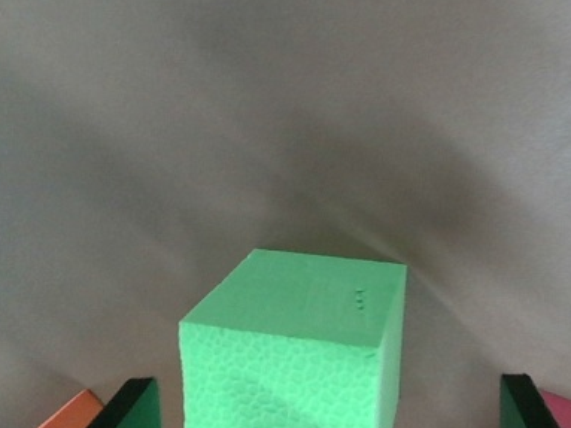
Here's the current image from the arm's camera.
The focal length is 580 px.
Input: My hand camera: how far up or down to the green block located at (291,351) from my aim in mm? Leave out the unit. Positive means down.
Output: -12
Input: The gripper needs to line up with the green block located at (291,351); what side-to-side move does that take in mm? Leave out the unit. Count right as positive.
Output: -11
